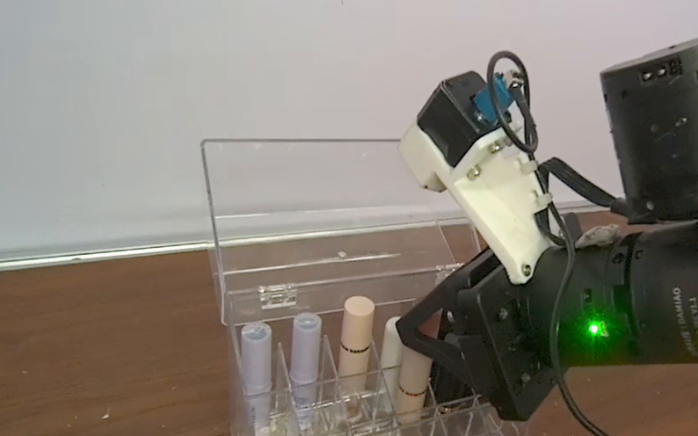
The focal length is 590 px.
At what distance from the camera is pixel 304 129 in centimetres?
60.2

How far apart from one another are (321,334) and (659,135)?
0.26 meters

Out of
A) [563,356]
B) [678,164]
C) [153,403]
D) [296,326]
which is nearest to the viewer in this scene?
[678,164]

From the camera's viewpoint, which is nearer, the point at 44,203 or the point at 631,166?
the point at 631,166

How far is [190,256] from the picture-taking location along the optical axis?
0.57 meters

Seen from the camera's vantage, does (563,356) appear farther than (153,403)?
No

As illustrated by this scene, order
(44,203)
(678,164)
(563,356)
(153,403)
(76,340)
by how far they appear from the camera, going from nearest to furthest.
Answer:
(678,164)
(563,356)
(153,403)
(76,340)
(44,203)

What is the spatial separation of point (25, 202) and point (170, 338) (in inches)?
6.99

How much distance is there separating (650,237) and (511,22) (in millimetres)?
423

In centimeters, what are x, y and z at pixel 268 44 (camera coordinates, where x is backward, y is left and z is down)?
(-54.9, 6.2, -13.7)

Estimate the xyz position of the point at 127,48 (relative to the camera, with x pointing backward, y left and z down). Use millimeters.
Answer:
(-522, 163, -121)

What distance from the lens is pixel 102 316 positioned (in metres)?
0.50

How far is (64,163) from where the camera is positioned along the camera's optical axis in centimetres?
55.5

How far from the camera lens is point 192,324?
1.629ft

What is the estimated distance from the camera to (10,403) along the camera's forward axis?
426 millimetres

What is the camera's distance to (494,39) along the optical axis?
0.60 meters

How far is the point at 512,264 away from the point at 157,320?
322 millimetres

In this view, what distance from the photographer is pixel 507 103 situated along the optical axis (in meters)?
0.28

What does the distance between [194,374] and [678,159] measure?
0.36 meters

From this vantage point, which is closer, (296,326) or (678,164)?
(678,164)

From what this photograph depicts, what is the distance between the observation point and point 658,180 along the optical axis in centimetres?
20.1

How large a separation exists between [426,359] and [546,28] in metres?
0.40

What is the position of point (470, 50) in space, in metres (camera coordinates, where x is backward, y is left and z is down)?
(-0.603, -0.128, -0.158)
